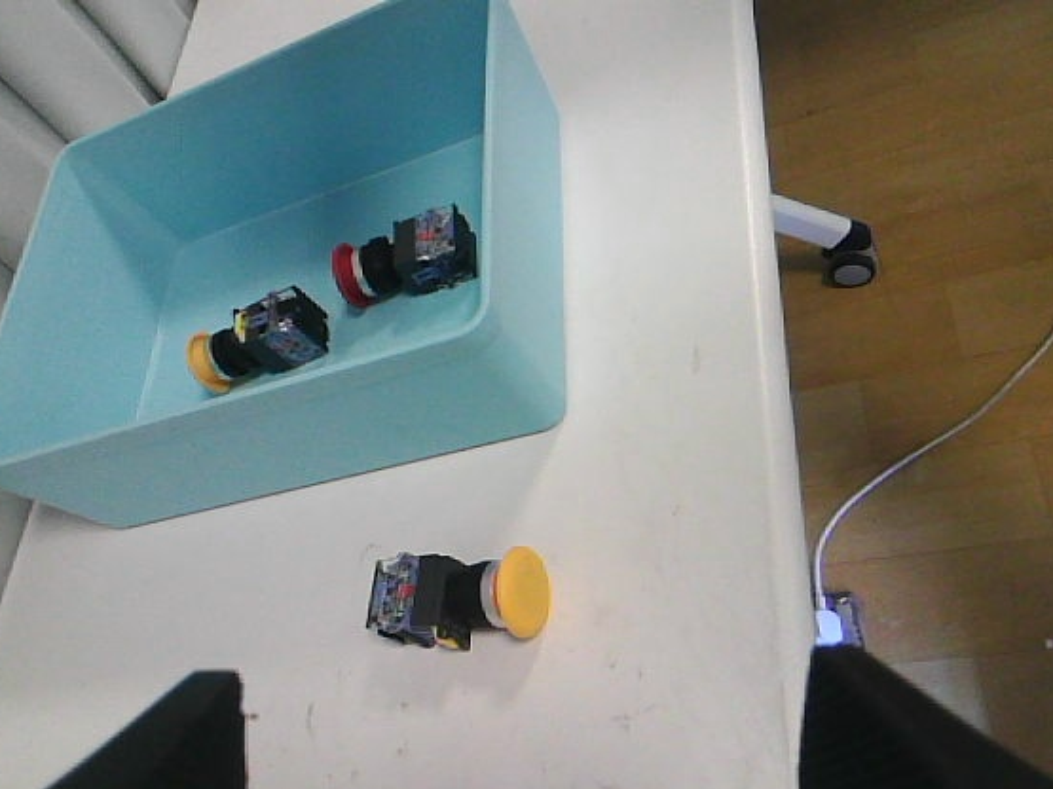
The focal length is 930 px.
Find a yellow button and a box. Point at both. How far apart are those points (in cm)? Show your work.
Yellow button: at (520, 587), depth ≈ 39.4 cm
Box: at (213, 200), depth ≈ 63.2 cm
Difference in the image plane ≈ 30.6 cm
Depth difference = 63.2 − 39.4 = 23.8 cm
Straight-line distance = √(difference in the image plane² + depth difference²) = √(30.6² + 23.8²) = 38.8 cm
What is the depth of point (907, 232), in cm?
136.3
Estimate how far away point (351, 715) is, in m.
0.429
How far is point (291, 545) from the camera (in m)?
0.490
